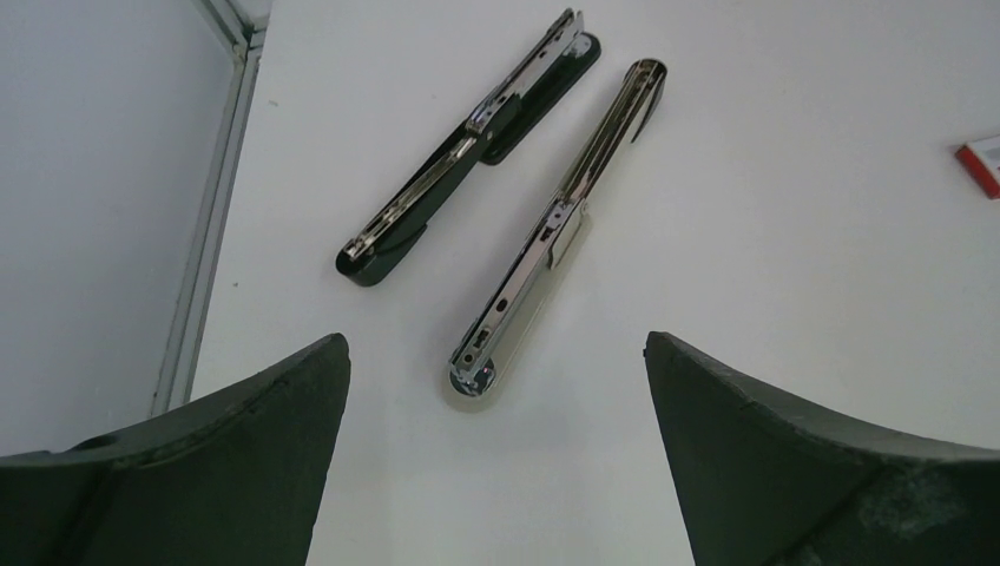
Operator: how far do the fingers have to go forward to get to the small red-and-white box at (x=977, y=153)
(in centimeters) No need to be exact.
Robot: 18 cm
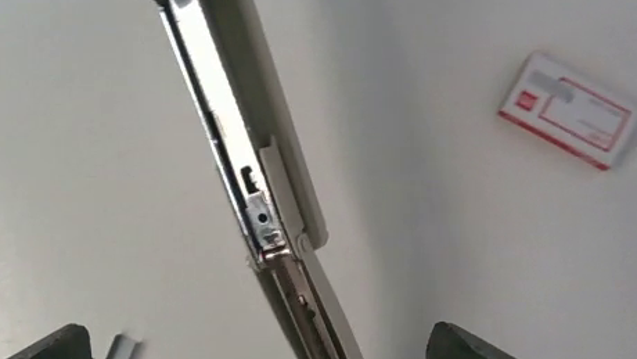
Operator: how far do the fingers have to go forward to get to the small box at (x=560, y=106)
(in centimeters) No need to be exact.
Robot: 20 cm
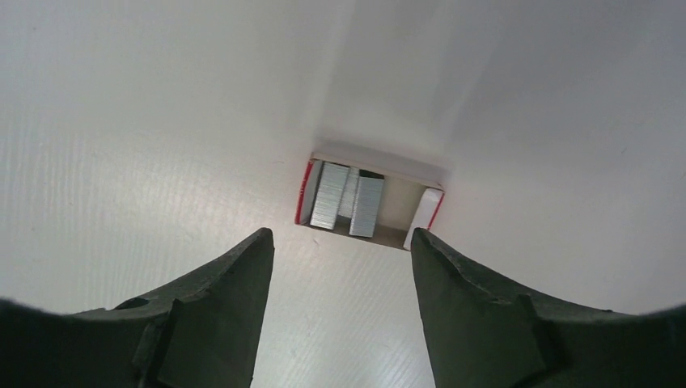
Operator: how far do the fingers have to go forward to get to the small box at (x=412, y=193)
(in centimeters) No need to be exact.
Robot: 3 cm
